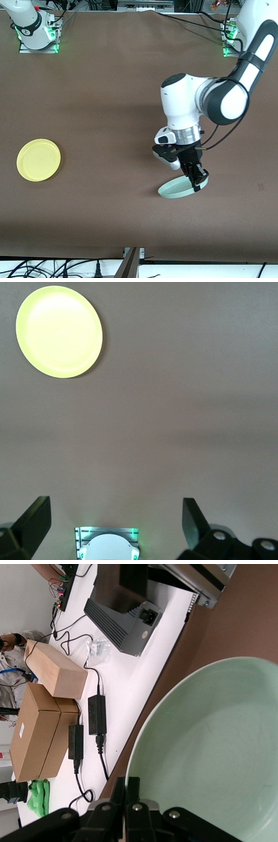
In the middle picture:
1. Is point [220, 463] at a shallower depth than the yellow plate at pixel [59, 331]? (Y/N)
N
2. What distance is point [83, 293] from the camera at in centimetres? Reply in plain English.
Estimated at 46.8 cm.
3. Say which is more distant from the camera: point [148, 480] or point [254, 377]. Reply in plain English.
Farther: point [148, 480]
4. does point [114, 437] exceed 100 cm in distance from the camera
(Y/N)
N
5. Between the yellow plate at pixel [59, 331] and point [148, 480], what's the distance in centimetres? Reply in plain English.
Looks like 44.3 cm.
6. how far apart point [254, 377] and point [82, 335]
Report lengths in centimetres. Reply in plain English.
Close to 41.2 cm.
